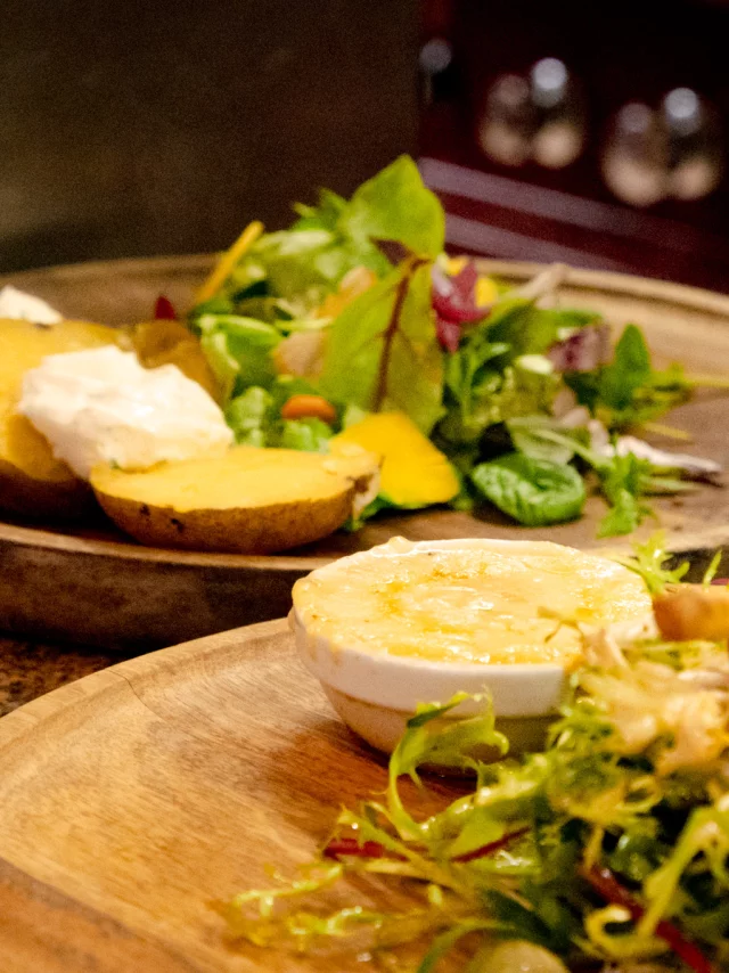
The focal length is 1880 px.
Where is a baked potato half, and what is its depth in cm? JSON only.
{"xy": [235, 500], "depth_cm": 59.1}
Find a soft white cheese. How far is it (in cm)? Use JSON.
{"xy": [119, 411], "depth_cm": 62.0}
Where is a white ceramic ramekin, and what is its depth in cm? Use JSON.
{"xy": [423, 679], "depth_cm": 45.3}
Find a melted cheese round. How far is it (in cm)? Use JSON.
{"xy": [468, 599], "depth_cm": 47.6}
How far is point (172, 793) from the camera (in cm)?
47.3
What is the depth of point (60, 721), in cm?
49.1
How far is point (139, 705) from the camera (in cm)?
50.3
